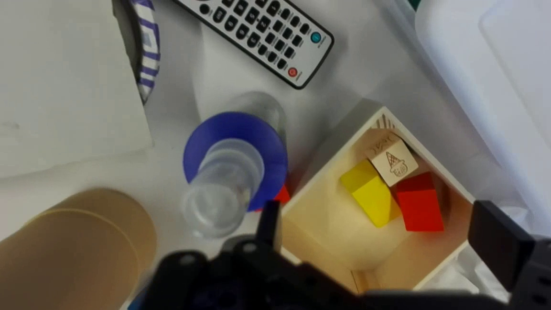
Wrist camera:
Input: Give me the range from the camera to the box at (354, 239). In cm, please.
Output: 33.5 cm
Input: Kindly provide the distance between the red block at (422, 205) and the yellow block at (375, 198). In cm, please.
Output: 3.9 cm
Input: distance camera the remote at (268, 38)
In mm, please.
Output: 253 mm
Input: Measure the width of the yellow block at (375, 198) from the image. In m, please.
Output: 0.030 m
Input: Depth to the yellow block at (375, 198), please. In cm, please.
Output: 30.0 cm
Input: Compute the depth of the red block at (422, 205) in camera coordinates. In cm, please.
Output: 29.5 cm
